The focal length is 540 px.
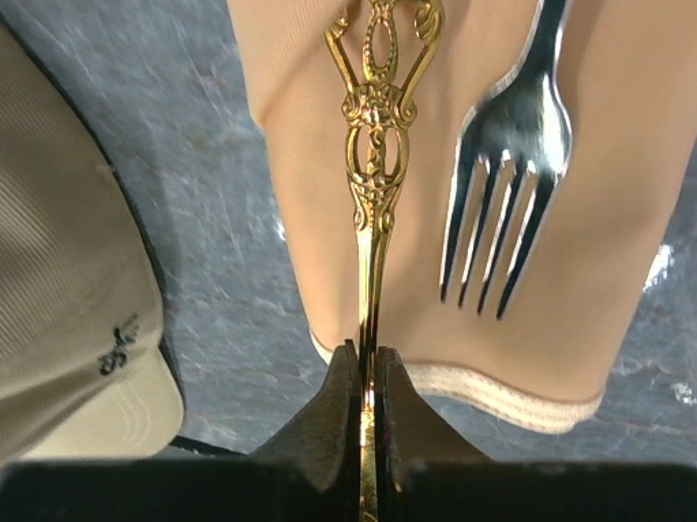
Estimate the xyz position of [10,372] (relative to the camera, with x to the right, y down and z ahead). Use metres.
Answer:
(-0.093, 0.031, 0.150)

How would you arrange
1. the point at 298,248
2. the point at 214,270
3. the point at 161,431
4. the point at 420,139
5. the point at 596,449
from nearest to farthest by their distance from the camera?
the point at 420,139 < the point at 298,248 < the point at 214,270 < the point at 596,449 < the point at 161,431

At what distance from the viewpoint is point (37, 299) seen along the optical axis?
5.73 inches

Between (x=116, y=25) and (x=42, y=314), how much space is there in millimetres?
78

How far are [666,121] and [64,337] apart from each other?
0.534 ft

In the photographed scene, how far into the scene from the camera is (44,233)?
14.3cm

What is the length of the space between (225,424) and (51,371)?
0.475ft

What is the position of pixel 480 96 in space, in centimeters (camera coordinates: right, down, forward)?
(2.6, -3.2, 10.4)

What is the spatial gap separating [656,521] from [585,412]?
0.411ft

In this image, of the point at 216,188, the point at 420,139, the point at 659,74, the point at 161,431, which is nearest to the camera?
the point at 659,74

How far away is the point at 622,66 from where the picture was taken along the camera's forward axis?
91 millimetres

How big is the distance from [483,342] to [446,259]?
2.8cm

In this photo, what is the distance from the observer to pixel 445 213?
12.4cm

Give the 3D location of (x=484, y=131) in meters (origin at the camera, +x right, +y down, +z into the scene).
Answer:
(0.028, -0.026, 0.108)

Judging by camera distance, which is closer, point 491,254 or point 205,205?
point 491,254

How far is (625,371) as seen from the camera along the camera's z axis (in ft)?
0.570

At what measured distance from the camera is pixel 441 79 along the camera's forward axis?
104mm

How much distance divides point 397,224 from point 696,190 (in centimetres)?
7.0

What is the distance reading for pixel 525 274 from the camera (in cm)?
12.5

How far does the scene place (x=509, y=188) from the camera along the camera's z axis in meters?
0.114

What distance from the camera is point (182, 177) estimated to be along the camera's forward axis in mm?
160

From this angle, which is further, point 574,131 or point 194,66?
point 194,66

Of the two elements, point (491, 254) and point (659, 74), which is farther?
point (491, 254)
